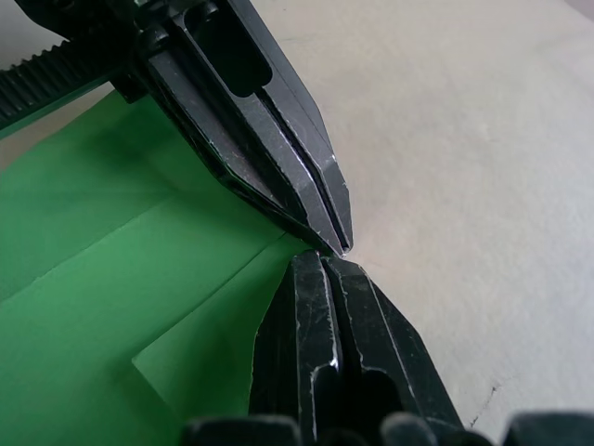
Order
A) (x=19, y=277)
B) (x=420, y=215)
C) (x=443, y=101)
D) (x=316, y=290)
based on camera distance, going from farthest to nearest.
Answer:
(x=443, y=101), (x=420, y=215), (x=19, y=277), (x=316, y=290)

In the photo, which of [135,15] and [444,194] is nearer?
[135,15]

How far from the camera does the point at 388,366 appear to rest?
5.9 cm

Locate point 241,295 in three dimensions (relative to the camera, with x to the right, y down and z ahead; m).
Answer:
(-0.015, 0.020, 0.098)

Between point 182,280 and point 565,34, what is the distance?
0.684ft

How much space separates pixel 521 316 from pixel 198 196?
0.103 metres

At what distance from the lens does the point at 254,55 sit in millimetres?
93

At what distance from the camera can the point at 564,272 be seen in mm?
116

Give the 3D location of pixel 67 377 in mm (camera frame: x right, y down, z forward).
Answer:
(-54, 37, 84)

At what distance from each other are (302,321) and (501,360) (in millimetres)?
69

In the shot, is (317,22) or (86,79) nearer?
(86,79)

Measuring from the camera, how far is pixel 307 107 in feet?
0.321

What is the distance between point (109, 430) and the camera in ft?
0.256

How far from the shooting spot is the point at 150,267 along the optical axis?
99mm

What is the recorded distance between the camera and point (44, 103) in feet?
0.291

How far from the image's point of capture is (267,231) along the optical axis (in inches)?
4.29

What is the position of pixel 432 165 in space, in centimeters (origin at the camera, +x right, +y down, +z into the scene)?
(5.0, -2.0, 13.1)

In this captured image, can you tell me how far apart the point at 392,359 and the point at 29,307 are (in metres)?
0.090

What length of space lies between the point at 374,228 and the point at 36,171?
0.106 meters

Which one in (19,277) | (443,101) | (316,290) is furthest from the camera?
(443,101)

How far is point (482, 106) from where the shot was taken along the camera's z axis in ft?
0.489

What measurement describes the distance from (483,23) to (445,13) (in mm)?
19

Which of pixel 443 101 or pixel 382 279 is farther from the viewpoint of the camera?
pixel 443 101
